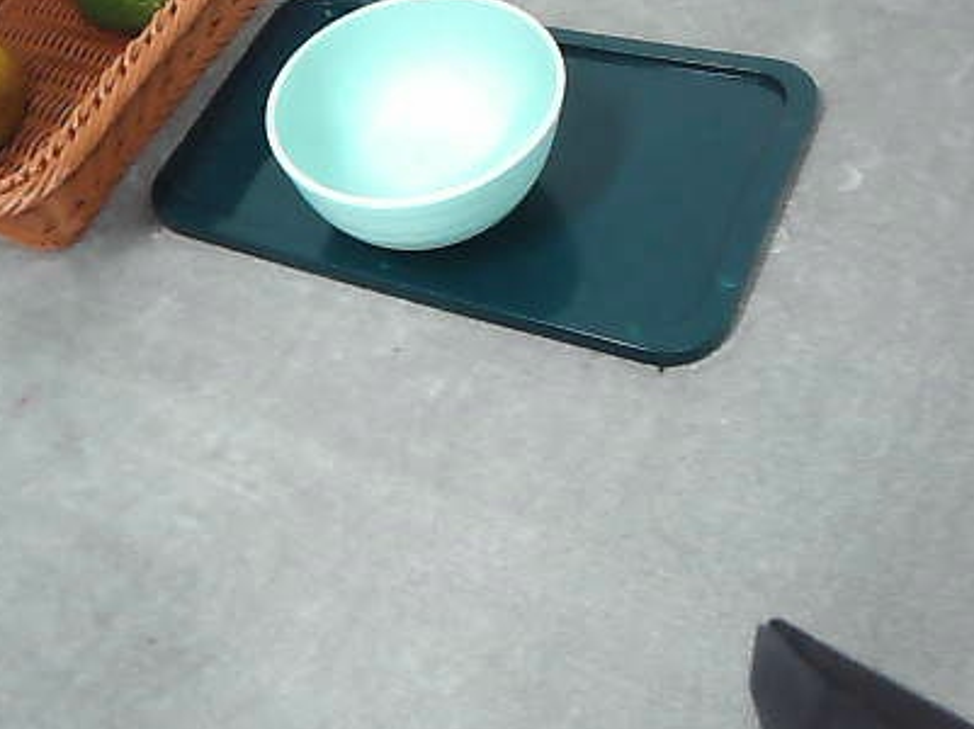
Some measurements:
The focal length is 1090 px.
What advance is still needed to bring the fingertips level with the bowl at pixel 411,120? 38.9 centimetres
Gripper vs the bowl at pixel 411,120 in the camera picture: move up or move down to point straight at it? Up
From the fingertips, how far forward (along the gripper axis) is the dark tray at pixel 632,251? 32.9 centimetres
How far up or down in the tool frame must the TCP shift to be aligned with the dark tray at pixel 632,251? 3.4 centimetres down
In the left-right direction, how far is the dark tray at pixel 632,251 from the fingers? 11.3 centimetres right
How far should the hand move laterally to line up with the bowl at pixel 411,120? 2.6 centimetres right
